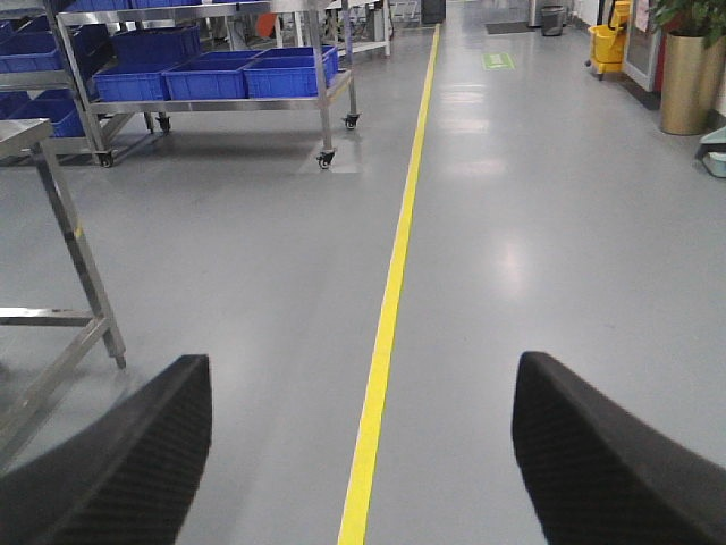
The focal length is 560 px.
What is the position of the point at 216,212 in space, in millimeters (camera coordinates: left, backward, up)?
(727, -2794, 206)

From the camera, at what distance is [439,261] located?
87.23 inches

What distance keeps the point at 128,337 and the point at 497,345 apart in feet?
3.644

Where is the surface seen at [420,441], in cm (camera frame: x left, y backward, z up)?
(-14.8, -143.2, -47.6)

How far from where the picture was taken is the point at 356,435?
1.253 meters

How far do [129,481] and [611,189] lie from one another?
2.907m

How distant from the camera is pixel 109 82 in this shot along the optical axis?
3.296 metres

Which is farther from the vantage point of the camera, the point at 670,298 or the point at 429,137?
the point at 429,137

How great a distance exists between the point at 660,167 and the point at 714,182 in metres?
0.272

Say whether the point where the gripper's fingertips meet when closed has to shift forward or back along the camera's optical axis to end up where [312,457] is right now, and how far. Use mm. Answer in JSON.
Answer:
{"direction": "forward", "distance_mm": 1084}

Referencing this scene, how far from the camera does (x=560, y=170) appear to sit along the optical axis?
2932 millimetres

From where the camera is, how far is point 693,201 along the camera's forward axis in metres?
2.517

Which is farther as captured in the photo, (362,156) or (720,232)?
(362,156)

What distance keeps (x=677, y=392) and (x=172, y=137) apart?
11.518 feet

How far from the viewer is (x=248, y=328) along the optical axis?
75.42 inches

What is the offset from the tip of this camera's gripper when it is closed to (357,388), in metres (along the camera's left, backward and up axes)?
(0.013, -1.497, -0.358)

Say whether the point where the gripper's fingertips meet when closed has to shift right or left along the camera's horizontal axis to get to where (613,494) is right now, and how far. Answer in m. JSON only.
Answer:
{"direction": "right", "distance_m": 0.035}

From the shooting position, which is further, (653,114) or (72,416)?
(653,114)

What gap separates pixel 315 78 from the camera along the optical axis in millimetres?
3039

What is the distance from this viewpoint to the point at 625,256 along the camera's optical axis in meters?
2.154

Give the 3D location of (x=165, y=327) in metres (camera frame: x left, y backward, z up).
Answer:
(0.593, -1.695, -0.221)

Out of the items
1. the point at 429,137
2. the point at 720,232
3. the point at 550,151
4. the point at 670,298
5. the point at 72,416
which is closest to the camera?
the point at 72,416

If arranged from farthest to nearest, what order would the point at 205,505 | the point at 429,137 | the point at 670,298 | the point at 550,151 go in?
1. the point at 429,137
2. the point at 550,151
3. the point at 670,298
4. the point at 205,505

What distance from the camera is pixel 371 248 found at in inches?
92.43

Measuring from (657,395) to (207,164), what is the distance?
2.770 metres

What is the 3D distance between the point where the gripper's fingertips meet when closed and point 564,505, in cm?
4.4

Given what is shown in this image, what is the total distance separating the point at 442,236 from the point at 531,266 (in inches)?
16.21
